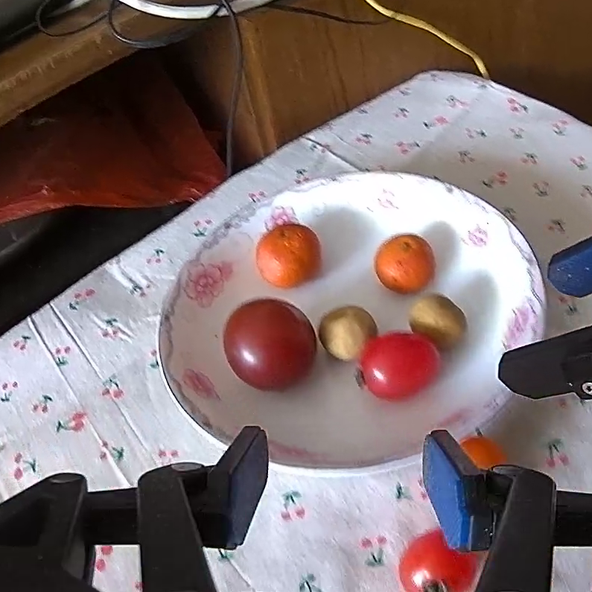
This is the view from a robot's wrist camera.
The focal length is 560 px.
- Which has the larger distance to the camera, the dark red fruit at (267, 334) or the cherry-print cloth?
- The cherry-print cloth, it's more distant.
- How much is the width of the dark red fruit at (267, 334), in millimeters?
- Roughly 40mm.
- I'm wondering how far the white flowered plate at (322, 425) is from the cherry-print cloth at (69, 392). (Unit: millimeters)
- They're about 141mm apart.
